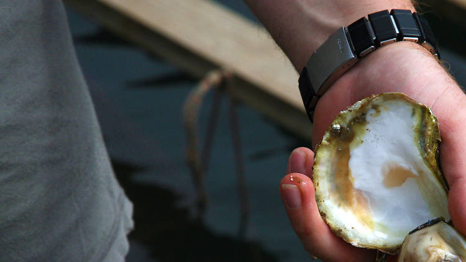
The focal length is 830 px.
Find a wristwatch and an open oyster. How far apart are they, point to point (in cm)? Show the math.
Wristwatch: pixel (360, 48), depth ~ 46.6 cm
Open oyster: pixel (380, 171), depth ~ 46.7 cm
Gap in the image plane ~ 7.0 cm
Depth gap = 46.7 - 46.6 = 0.1 cm
Straight-line distance = sqrt(gap in the image plane**2 + depth gap**2) = sqrt(7.0**2 + 0.1**2) = 7.0 cm
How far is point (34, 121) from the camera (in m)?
0.427
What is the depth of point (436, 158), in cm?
44.2
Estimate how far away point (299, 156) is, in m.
0.456
